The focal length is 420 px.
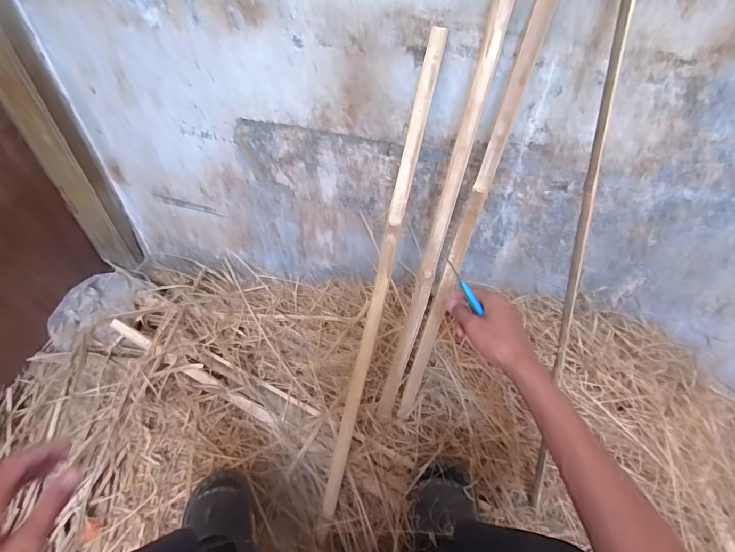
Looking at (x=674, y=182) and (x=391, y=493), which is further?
(x=391, y=493)

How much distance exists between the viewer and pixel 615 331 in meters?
0.861

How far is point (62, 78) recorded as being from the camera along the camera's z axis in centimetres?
84.6

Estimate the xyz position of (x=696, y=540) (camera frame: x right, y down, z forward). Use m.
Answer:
(0.556, 0.446, 0.714)

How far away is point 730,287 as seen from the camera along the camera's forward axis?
80.0cm

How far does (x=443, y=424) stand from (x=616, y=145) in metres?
0.594

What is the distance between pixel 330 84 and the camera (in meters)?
0.718

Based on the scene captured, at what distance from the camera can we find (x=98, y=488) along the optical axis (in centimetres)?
86.8

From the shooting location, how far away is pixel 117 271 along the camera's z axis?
1.177 metres

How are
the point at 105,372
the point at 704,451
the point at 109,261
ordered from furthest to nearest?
the point at 109,261 > the point at 105,372 > the point at 704,451

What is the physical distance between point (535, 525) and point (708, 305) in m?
0.553

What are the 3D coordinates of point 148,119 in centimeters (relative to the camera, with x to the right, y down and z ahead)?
(-45.4, -32.4, 87.4)

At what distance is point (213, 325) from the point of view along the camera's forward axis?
1.036 m

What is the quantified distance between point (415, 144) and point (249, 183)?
17.47 inches

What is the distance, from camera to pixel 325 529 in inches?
31.08

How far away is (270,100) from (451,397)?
0.691 m

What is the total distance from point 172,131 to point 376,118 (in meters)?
0.445

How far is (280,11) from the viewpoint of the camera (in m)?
0.651

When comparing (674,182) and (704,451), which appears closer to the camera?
(674,182)

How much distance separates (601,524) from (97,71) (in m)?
1.056

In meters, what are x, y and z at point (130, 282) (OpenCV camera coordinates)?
(-0.665, 0.019, 1.183)

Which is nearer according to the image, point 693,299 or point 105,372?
point 693,299

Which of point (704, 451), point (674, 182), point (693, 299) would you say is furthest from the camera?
point (693, 299)
